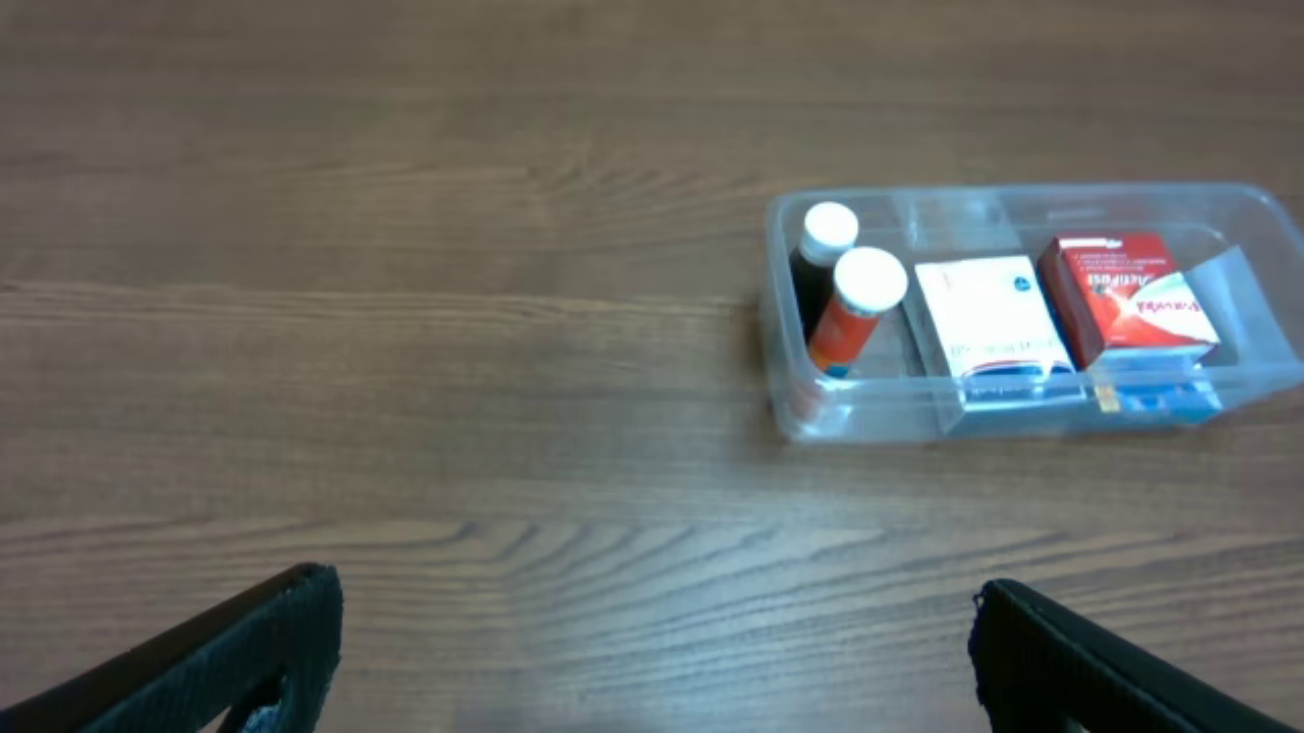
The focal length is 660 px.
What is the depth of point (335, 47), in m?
0.58
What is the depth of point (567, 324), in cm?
45.5
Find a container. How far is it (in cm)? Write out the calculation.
Position in the image: (1225, 224)
Edges: (1029, 185), (1035, 434)
Size in the image = √((1035 - 1029)² + (434 - 185)²) = 249 px
Real size ≈ 15.4 cm
Distance = focal length · real size / size in the image = 660 · 15.4 / 249 = 40.8 cm
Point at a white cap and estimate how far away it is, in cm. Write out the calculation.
Position in the image: (871, 282)
Edges: (844, 255), (893, 304)
Size in the image = √((893 - 844)² + (304 - 255)²) = 69 px
Real size ≈ 3.3 cm
Distance = focal length · real size / size in the image = 660 · 3.3 / 69 = 31.6 cm
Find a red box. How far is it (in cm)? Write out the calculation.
Position in the image: (1133, 318)
Edges: (1064, 324), (1181, 277)
Size in the image = √((1181 - 1064)² + (324 - 277)²) = 126 px
Real size ≈ 7.5 cm
Distance = focal length · real size / size in the image = 660 · 7.5 / 126 = 39.3 cm
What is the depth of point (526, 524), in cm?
39.0
